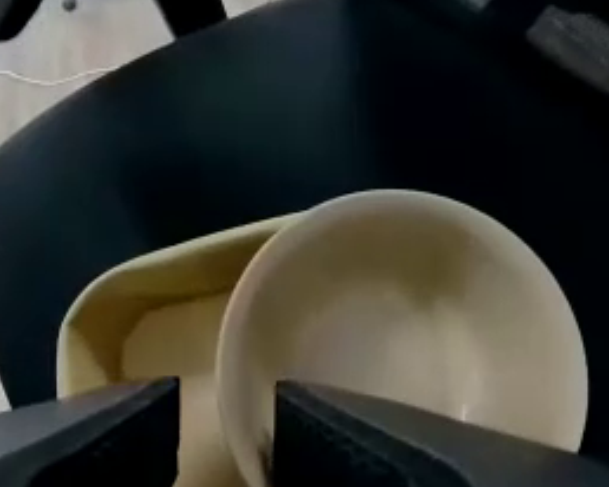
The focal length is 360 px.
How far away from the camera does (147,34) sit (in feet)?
3.61

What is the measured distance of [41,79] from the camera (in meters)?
0.95

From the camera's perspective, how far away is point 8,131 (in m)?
0.84

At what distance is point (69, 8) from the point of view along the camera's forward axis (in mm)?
1199

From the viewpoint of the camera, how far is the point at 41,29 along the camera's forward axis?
111.1cm

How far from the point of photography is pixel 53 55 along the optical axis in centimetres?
102.3
